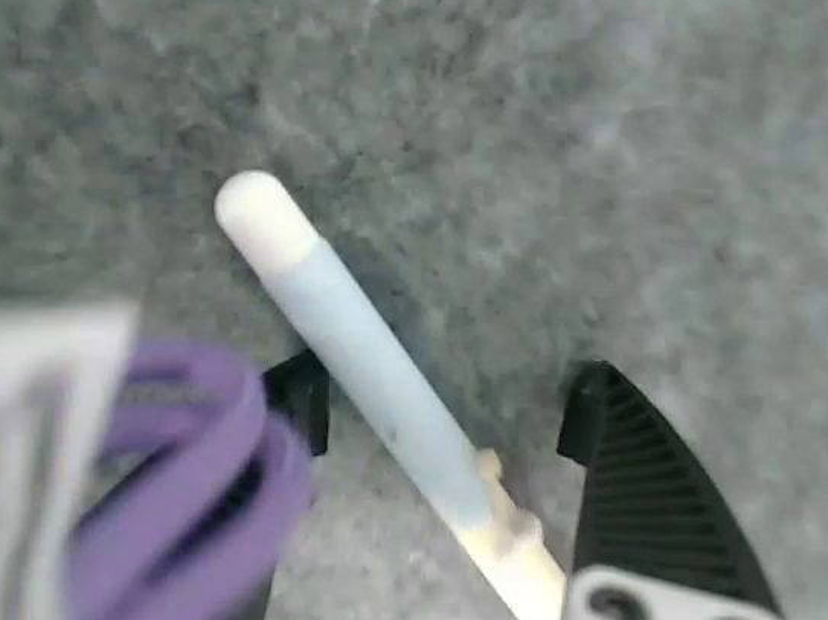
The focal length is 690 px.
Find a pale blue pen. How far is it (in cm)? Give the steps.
Position in the image: (348, 348)
Endpoints: (367, 422), (425, 378)
Size in the image = sqrt((425 - 367)^2 + (422 - 378)^2) = 73 px
Actual size ≈ 1.2 cm
Depth = focal length * actual size / size in the image = 690 * 1.2 / 73 = 11.3 cm
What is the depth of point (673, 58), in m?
0.10
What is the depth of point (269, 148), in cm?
10.8
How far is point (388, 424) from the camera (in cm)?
11.3
